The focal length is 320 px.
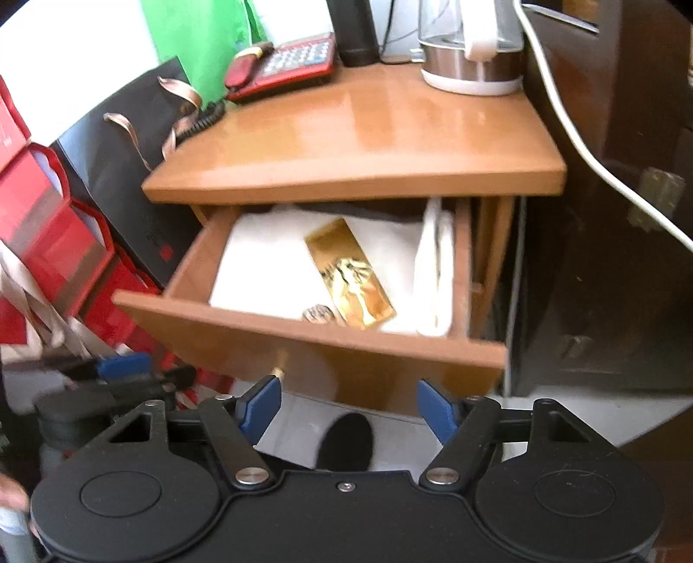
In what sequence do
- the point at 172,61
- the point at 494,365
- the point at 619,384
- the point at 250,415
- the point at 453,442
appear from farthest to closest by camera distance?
the point at 619,384 > the point at 172,61 > the point at 494,365 > the point at 250,415 > the point at 453,442

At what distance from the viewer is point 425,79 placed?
338mm

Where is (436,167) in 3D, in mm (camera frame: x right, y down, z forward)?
(68, -108, 235)

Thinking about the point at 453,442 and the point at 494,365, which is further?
the point at 494,365

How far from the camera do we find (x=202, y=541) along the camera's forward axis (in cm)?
3.7

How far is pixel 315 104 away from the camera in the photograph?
355 millimetres

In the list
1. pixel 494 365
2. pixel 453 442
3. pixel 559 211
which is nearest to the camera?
pixel 453 442

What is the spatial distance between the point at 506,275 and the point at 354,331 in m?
0.355

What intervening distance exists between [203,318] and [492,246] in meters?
0.305

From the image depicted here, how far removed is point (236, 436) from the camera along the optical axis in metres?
0.070

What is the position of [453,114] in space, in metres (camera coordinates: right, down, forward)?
(0.105, -0.195, 0.281)

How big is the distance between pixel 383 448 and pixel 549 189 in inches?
19.79

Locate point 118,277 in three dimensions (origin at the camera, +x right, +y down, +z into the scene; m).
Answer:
(-0.348, -0.039, 0.392)

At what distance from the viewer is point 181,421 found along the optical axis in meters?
0.080

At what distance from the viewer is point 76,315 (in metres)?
0.315

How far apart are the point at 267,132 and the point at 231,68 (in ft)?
0.683

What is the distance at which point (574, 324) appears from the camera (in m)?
0.328

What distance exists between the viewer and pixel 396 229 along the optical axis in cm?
38.6

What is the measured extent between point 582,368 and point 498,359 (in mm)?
364

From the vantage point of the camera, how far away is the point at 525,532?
3.7 cm

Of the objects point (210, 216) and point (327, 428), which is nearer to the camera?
point (210, 216)

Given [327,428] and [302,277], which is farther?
[327,428]

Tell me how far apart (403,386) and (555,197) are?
242 mm
